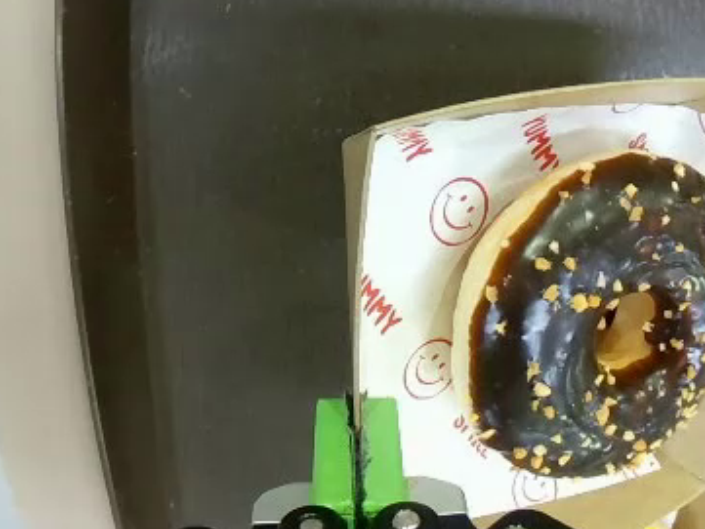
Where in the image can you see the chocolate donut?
(606, 313)

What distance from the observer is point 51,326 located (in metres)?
0.28

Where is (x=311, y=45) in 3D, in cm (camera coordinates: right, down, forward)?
(-1.5, -7.7, 24.2)

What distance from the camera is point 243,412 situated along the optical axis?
29.7 centimetres

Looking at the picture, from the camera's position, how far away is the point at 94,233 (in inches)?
9.90

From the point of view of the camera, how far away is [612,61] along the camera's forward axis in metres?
0.24

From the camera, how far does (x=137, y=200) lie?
10.30 inches

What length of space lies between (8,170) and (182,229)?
7.6 cm

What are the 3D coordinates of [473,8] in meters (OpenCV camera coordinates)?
(0.043, -0.090, 0.237)

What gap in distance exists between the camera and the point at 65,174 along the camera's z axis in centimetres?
23.7

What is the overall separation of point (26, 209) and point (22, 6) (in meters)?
0.08

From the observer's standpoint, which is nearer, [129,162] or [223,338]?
[129,162]

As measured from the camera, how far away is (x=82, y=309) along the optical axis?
254 millimetres

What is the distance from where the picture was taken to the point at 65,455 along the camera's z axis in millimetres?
308

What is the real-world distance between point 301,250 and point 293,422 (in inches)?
3.11

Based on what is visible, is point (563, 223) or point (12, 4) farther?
point (12, 4)

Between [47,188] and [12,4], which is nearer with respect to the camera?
[12,4]

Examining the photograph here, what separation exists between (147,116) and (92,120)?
21 millimetres

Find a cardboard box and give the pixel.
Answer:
(387,305)
